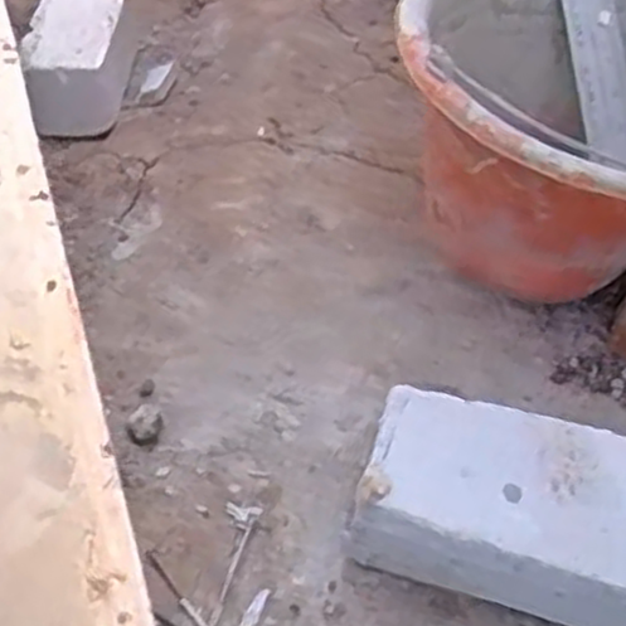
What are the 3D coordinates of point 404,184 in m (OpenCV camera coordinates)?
(0.072, -0.101, 0.749)

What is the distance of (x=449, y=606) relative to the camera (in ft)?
1.762

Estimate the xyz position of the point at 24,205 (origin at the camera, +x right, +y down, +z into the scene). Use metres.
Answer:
(-0.183, -0.068, 0.614)

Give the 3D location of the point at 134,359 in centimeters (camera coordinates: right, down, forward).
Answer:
(-12.1, 3.1, 65.5)

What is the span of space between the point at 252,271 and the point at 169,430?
0.439 ft

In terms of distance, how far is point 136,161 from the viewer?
78.2cm

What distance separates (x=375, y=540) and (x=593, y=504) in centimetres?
11.4

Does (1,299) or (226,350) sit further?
(226,350)

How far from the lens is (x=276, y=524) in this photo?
0.557 m

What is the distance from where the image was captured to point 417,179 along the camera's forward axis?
75.3cm

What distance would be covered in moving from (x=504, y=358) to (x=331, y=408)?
0.123 m

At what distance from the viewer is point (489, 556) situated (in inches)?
18.88

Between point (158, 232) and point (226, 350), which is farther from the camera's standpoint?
point (158, 232)

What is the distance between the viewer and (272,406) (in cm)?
62.4

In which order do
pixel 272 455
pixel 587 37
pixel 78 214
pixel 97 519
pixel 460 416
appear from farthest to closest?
pixel 78 214
pixel 587 37
pixel 272 455
pixel 460 416
pixel 97 519

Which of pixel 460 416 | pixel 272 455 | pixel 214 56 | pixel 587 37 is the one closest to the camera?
pixel 460 416

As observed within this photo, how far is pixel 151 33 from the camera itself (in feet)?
3.243

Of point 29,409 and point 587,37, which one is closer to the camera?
point 29,409

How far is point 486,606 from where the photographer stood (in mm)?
538

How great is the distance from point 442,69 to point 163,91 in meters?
0.413

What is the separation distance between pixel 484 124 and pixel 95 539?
303mm

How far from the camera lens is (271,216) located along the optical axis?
71.3 centimetres

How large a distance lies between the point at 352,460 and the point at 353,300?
12.2 centimetres
